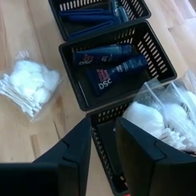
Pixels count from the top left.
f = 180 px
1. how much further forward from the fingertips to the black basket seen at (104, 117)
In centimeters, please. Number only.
15.7
